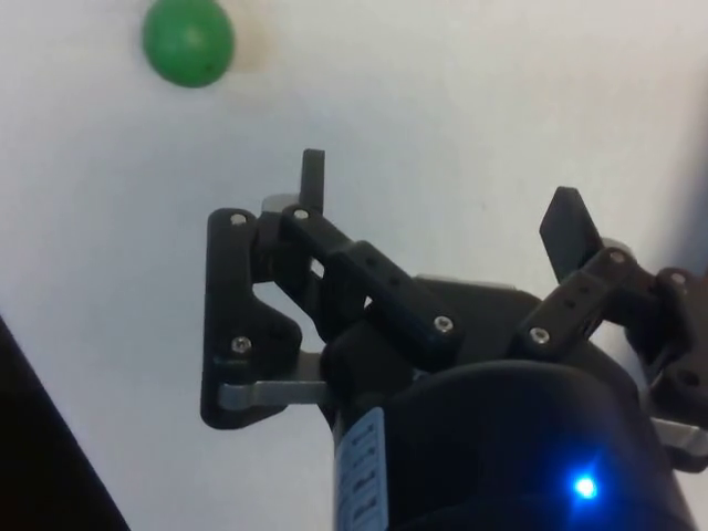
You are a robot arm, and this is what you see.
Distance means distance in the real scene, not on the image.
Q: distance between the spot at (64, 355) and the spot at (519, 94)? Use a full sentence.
Between the spot at (64, 355) and the spot at (519, 94), the distance is 351 mm.
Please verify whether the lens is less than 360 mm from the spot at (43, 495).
nope
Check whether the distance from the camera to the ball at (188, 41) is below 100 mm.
nope
